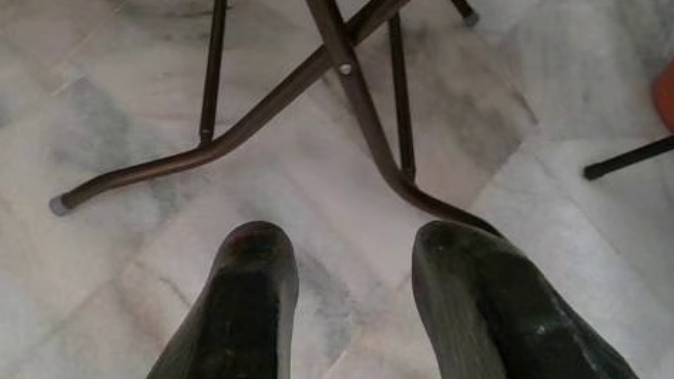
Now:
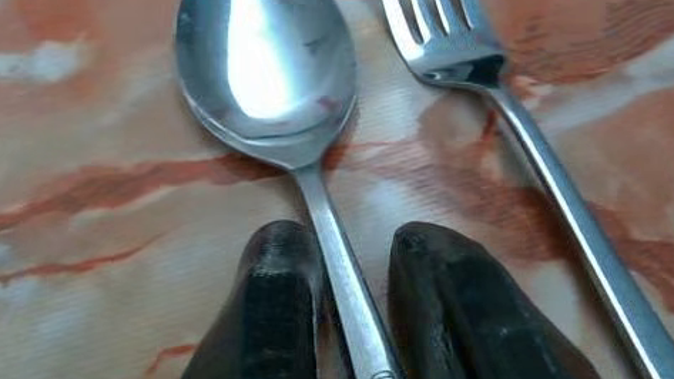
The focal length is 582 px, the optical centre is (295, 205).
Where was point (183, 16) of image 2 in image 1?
out of view
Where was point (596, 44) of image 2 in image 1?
out of view
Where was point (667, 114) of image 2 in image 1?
out of view
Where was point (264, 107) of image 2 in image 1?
out of view
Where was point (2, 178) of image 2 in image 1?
out of view
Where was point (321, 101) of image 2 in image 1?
out of view
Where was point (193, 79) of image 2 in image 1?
out of view
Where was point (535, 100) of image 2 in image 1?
out of view
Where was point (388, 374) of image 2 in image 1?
out of view
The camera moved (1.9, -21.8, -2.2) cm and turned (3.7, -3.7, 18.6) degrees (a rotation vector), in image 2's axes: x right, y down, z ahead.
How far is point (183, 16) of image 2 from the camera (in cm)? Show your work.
In image 1: out of view, so can't triangulate
Depth by eye ≈ 14.5 cm
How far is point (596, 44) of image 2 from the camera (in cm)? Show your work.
In image 1: out of view, so can't triangulate
Depth by eye ≈ 13.7 cm
